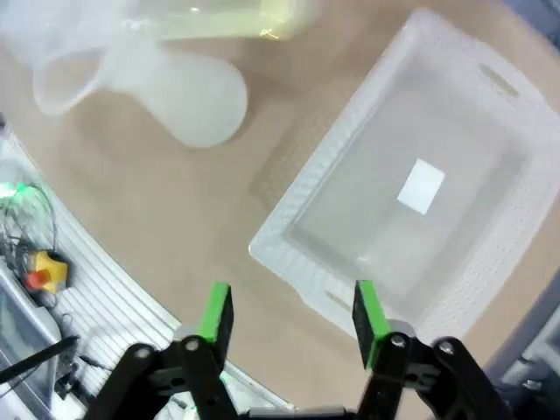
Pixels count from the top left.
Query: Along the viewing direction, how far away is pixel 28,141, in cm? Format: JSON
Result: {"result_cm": 44.1}
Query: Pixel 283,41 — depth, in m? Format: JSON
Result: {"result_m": 0.334}
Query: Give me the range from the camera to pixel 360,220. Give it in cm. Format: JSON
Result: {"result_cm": 33.2}
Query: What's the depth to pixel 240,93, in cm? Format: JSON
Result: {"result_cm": 34.7}
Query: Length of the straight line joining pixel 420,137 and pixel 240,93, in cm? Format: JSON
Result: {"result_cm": 20.8}
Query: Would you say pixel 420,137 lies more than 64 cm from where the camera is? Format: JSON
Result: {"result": false}
